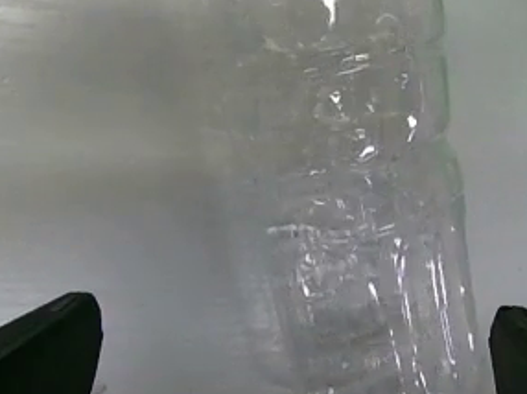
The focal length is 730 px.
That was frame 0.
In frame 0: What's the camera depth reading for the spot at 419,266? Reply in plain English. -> The depth of the spot at 419,266 is 0.258 m.
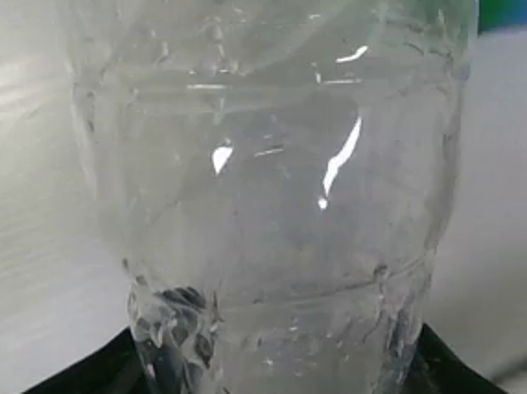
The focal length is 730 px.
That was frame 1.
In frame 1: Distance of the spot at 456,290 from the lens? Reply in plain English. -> Looking through the camera, the spot at 456,290 is about 0.271 m away.
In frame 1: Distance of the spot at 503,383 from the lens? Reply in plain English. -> The distance between the lens and the spot at 503,383 is 0.280 m.
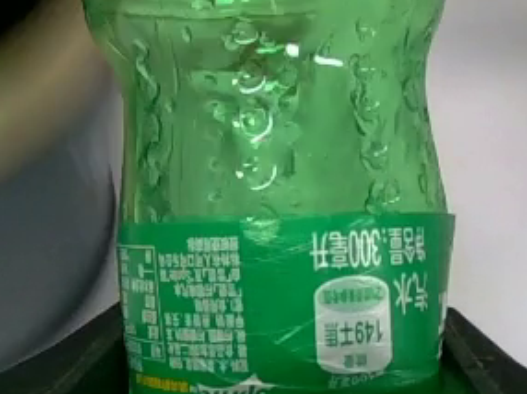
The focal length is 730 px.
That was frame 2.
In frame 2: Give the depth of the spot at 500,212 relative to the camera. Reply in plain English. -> The range from the camera to the spot at 500,212 is 0.575 m.
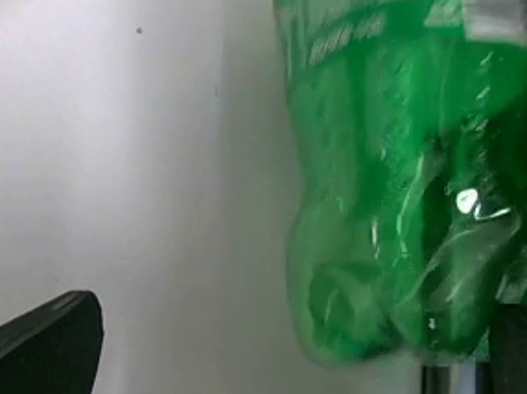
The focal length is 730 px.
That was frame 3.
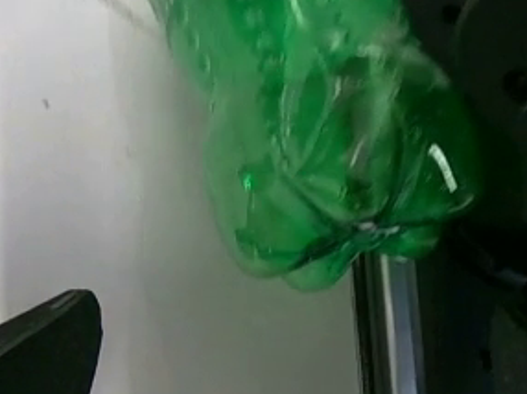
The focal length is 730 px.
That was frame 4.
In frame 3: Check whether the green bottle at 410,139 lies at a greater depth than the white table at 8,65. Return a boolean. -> False
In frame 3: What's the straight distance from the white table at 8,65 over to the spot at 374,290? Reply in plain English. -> The straight-line distance between the white table at 8,65 and the spot at 374,290 is 0.116 m.
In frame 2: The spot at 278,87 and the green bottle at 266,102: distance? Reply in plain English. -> The 3D distance between the spot at 278,87 and the green bottle at 266,102 comes to 0.003 m.
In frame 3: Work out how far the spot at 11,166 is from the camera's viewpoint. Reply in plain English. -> The spot at 11,166 is at a depth of 0.188 m.
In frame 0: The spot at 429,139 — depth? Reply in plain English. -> The range from the camera to the spot at 429,139 is 0.249 m.
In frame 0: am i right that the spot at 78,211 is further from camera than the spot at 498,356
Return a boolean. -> True
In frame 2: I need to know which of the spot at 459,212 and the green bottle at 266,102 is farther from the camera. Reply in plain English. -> Depth comparison of the spot at 459,212 and the green bottle at 266,102: the farther is the spot at 459,212.
